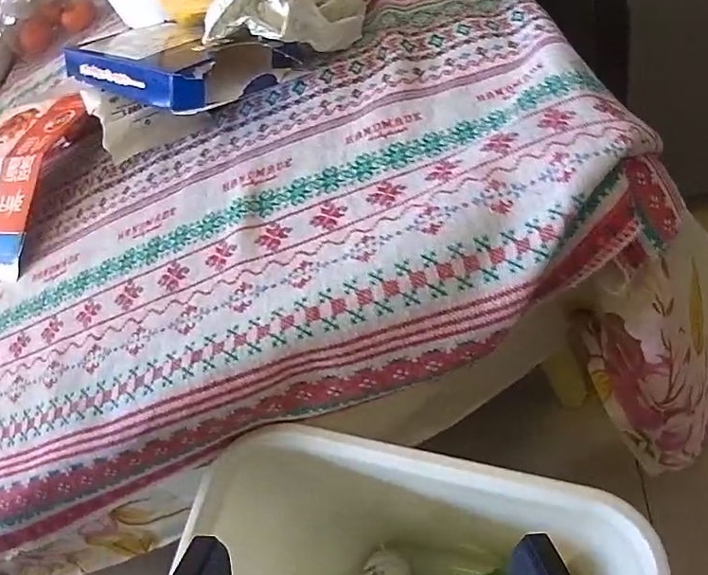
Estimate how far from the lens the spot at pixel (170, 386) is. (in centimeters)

Estimated at 24.4 cm.

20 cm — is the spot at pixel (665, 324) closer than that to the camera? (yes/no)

no

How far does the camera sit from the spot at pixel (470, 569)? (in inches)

Approximately 13.3 in.

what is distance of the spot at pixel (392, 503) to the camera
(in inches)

Roughly 11.7 in.

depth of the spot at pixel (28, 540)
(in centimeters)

The spot at pixel (28, 540) sits about 26.8 cm away.

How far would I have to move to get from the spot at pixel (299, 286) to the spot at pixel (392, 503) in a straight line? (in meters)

Just about 0.133 m.

